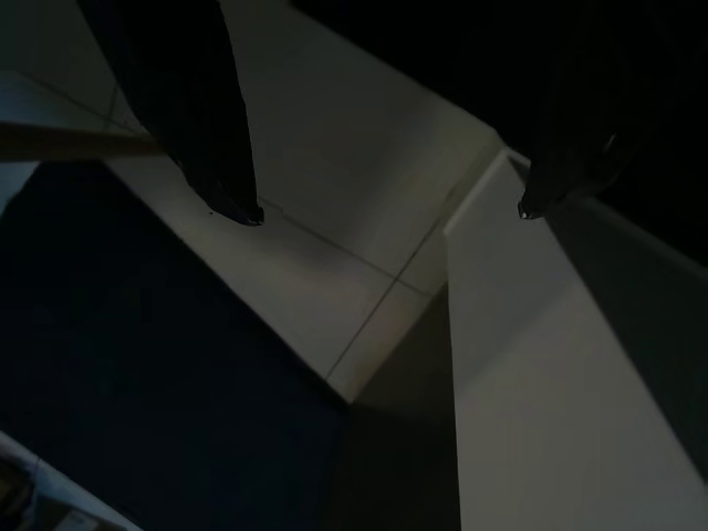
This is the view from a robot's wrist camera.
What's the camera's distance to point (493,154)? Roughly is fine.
724 mm
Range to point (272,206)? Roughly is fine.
802 mm
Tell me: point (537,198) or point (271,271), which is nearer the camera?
point (537,198)
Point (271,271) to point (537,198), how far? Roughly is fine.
747 mm
